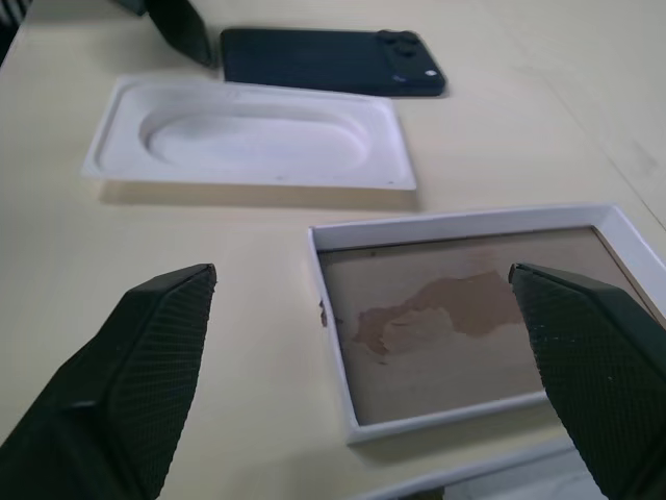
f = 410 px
Which object, point column 542, row 355 or point column 96, row 355, has more distance to the camera?
A: point column 96, row 355
B: point column 542, row 355
=> B
Point column 661, row 223 vs point column 311, row 265: is the first one nearer the camera?
A: Yes
B: No
=> B
Estimate, in the real 3D scene, the distance from point column 311, row 265 to point column 661, row 223.
A: 9.4 inches
B: 3.5 inches
C: 5.7 inches
=> A
How far is point column 312, row 241 away from point column 96, row 355?
A: 0.7 inches
B: 5.8 inches
C: 2.9 inches
D: 1.4 inches
=> B
From the camera, how far is point column 53, row 390?
A: 2.2 inches
B: 4.8 inches
C: 0.5 inches
D: 1.0 inches
=> A
Find the distance between point column 480, row 371 and the camera.
A: 30.0 inches
B: 14.9 inches
C: 3.6 inches
D: 7.4 inches
=> D
Camera-to-point column 312, row 241 range?
A: 8.0 inches
B: 12.4 inches
=> A
